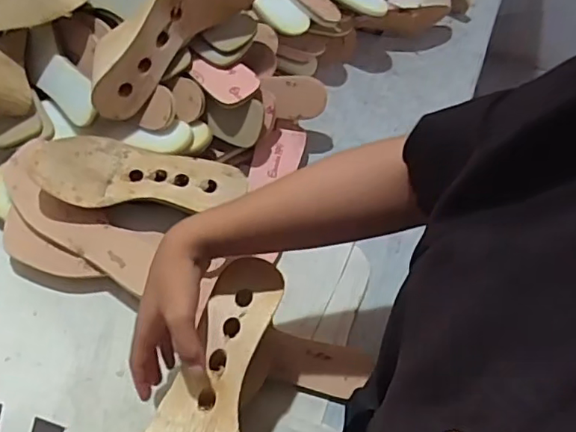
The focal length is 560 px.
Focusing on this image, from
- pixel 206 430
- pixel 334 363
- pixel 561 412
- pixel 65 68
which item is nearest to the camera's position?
pixel 561 412

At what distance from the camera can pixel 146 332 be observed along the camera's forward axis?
1.507ft

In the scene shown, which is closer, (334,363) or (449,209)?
(449,209)

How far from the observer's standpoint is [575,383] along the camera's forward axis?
211 mm

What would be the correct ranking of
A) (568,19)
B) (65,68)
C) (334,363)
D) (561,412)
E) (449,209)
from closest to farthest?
1. (561,412)
2. (449,209)
3. (334,363)
4. (65,68)
5. (568,19)

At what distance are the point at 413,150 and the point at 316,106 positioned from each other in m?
0.306

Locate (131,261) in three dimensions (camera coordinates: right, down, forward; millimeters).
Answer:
(-166, 48, 591)

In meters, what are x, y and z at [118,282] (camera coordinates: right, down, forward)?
(-0.178, 0.070, 0.589)

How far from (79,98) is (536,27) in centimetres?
136.8

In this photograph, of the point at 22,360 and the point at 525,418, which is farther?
the point at 22,360

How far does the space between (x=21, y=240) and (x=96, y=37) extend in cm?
25.6

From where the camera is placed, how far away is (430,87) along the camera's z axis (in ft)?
2.583

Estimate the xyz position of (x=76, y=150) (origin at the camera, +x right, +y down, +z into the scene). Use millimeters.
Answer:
(-230, -71, 608)

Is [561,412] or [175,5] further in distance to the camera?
[175,5]

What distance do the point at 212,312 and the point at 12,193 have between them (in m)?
0.293

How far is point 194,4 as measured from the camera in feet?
2.002

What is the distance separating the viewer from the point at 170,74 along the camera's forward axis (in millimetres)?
640

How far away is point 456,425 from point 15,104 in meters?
0.587

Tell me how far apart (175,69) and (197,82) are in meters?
0.029

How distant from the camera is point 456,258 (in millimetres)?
284

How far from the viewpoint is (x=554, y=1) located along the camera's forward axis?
5.022ft

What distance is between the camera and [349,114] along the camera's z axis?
0.758m

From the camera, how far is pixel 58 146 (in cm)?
60.2
